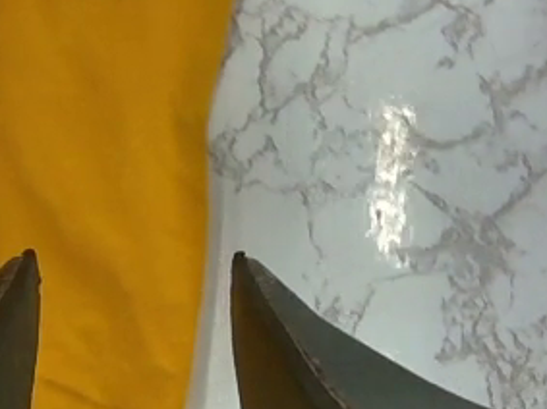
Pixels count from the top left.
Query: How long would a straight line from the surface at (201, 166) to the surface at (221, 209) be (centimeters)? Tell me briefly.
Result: Looks like 1.6 cm.
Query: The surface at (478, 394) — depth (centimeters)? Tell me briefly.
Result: Depth: 23.6 cm.
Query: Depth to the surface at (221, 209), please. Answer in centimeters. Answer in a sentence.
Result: It's about 22.6 cm away.
